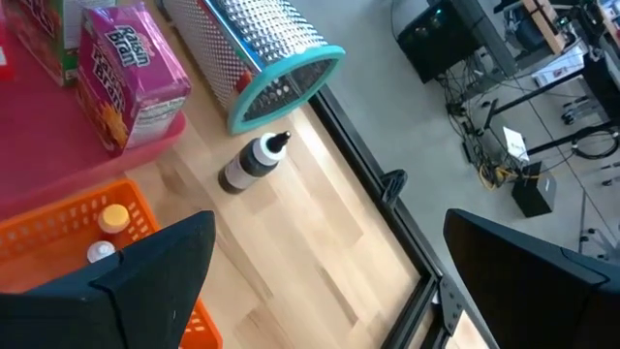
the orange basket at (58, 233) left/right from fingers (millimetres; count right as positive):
-204
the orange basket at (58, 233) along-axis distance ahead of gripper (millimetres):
112
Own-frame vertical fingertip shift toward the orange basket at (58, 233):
down
